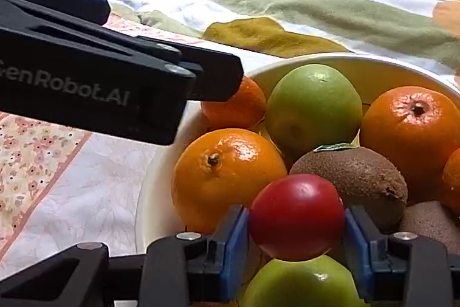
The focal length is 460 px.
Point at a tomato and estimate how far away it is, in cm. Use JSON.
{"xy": [298, 213], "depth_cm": 13.2}
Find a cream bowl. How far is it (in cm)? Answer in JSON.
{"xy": [372, 76], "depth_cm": 27.7}
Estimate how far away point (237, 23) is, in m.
0.693
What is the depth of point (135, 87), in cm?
11.3
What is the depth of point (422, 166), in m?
0.216
